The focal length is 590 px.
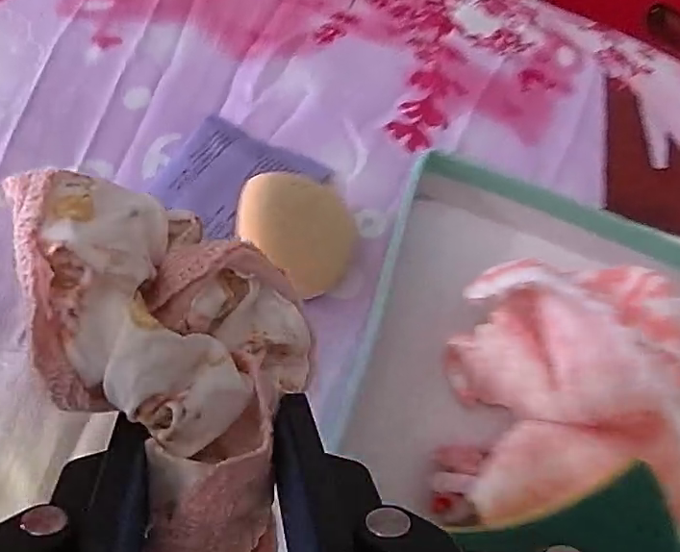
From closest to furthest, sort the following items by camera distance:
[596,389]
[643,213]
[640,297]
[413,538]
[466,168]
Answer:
[413,538] < [596,389] < [640,297] < [466,168] < [643,213]

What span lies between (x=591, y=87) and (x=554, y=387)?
0.719 feet

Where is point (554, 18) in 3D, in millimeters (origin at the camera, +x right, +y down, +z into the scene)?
(153, -168, 357)

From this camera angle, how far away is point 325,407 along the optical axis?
0.707ft

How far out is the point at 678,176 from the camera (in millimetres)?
307

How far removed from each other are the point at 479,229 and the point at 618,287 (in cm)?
7.1

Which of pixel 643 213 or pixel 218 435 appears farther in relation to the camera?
pixel 643 213

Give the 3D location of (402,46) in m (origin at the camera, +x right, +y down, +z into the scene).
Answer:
(0.039, -0.126, 0.313)

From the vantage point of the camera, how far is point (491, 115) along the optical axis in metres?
0.30

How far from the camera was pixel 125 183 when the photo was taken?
244 mm

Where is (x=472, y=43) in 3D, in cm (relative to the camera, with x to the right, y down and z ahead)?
(8.3, -13.3, 32.5)

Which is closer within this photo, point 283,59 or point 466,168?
point 466,168

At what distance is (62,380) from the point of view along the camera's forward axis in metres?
0.10

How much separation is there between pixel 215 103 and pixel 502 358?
177 mm

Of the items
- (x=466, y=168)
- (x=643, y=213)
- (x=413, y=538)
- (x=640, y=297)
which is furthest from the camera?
(x=643, y=213)

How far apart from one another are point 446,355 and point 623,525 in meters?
0.10

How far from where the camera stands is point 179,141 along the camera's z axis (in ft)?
0.85

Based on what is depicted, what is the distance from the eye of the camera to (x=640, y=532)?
0.436ft

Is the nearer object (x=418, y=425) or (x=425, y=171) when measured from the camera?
(x=418, y=425)

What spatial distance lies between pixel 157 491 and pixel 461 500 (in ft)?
0.41

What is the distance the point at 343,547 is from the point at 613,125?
31.3cm

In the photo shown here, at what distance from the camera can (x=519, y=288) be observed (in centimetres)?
19.3

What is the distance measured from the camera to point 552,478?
0.18m
